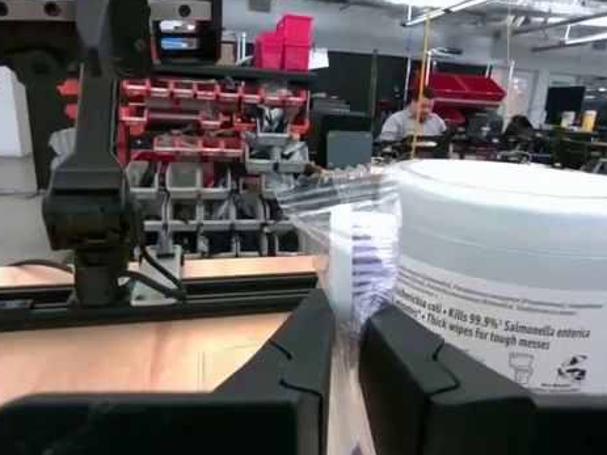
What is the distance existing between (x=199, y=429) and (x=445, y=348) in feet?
0.163

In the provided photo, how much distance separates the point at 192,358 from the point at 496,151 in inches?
105.33

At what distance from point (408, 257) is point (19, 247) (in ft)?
10.666

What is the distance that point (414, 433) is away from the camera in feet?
0.206

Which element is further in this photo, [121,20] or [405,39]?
[405,39]

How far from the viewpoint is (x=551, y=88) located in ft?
15.162

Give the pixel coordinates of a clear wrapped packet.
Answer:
[353, 244]

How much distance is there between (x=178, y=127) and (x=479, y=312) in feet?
6.668

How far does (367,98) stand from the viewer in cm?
462.9

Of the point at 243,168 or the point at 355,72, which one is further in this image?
the point at 355,72

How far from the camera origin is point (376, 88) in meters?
4.623

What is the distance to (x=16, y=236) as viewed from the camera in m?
2.958

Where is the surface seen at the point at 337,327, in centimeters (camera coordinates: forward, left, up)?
(9.2, -0.7, -2.2)

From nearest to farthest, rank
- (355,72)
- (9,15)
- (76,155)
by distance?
1. (9,15)
2. (76,155)
3. (355,72)

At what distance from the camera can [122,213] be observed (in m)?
0.426

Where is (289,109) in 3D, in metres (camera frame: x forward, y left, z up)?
(2.040, 0.069, 0.566)

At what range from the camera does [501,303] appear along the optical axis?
0.142 metres

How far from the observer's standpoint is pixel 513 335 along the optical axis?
0.143m
